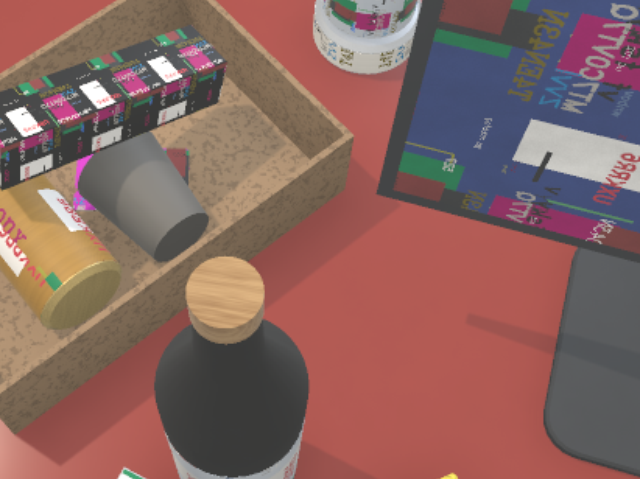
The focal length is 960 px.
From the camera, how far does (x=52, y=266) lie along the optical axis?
24.17 inches

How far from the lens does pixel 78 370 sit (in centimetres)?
62.7

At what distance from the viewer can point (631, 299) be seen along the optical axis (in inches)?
27.33

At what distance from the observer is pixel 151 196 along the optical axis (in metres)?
0.645

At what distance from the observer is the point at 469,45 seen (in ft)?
1.447

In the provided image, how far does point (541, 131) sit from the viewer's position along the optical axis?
1.584ft

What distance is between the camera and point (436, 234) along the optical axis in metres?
0.719

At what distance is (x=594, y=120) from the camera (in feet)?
1.526

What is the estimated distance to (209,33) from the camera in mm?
744
